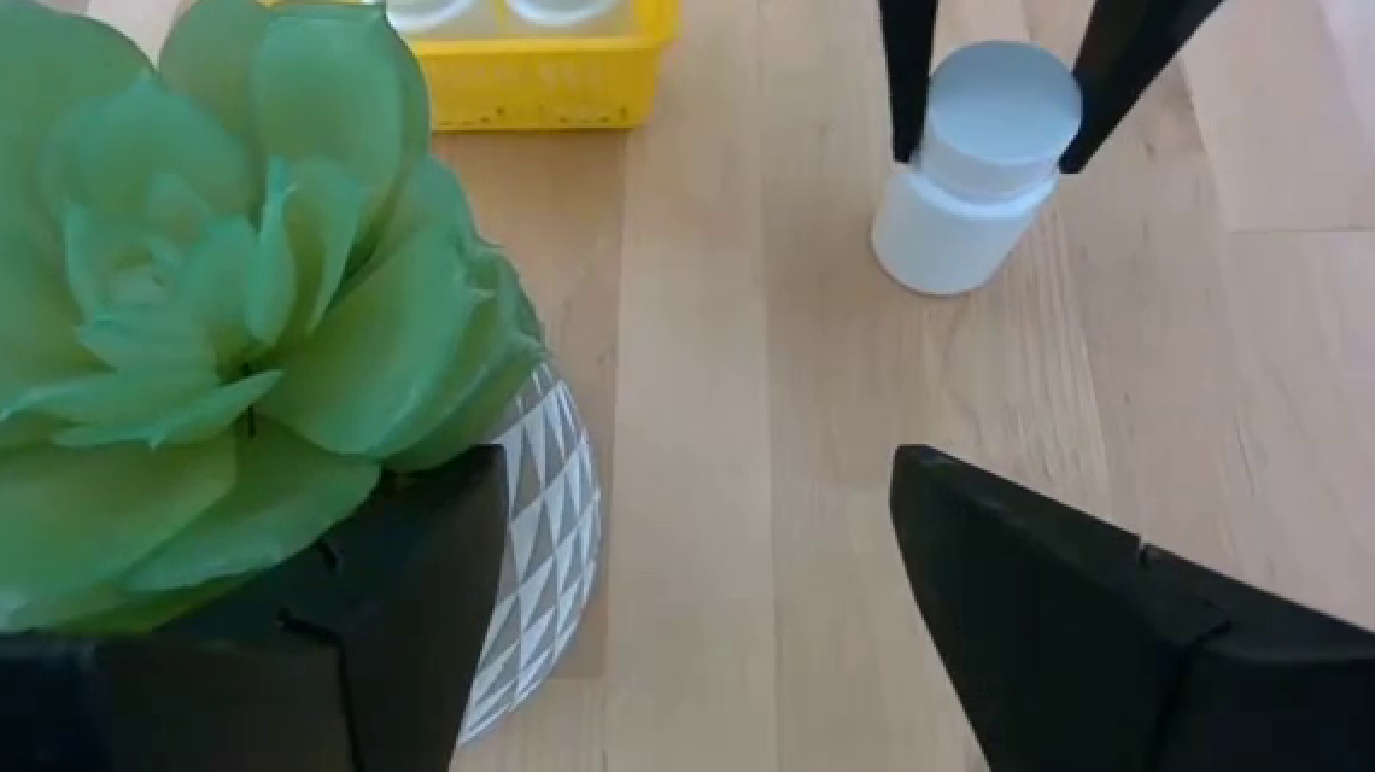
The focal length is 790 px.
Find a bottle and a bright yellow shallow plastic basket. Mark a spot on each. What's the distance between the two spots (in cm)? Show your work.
Bottle: pixel (970, 191), depth ~ 19.3 cm
Bright yellow shallow plastic basket: pixel (505, 83), depth ~ 24.5 cm
Difference in the image plane ~ 13.0 cm
Depth difference = 24.5 - 19.3 = 5.2 cm
Straight-line distance = sqrt(difference in the image plane**2 + depth difference**2) = sqrt(13.0**2 + 5.2**2) = 14.0 cm
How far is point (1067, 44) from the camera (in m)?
0.271
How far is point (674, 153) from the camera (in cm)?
27.1
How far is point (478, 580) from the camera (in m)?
0.092
